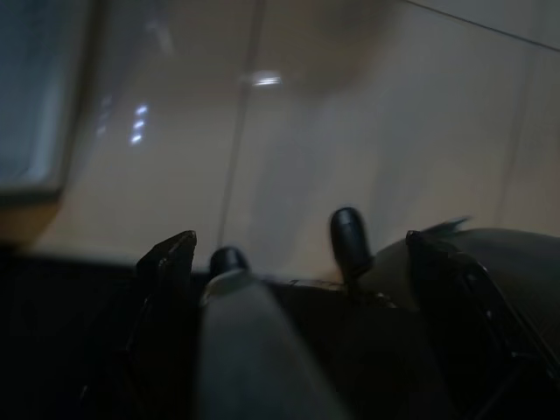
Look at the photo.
1. Say how far the spot at (x=337, y=215) is from the spot at (x=353, y=234). Measure in inches. Just the number.
1.6
2. Taking the spot at (x=147, y=311) as the closer one, how much farther is the spot at (x=353, y=234), in inches? Just the number.
20.0
3. Work out how far the spot at (x=57, y=181) is from the camera's viewpoint. Measure in inches. Just the number.
19.5
4. Report the depth value at the spot at (x=363, y=206). Measure in inches. Just the number.
25.9
5. what is distance of the spot at (x=337, y=215) to the camera
Measure in inches. Just the number.
23.5
6. For this image, determine the depth of the spot at (x=225, y=168). Measure in inches. Just the number.
23.2
7. Checking: how far is the spot at (x=220, y=144) from my camera right now, in inches? Just the number.
23.1
8. Please determine how far apart the spot at (x=363, y=206) and the spot at (x=220, y=144) are. Measure in inches. Just the number.
11.1
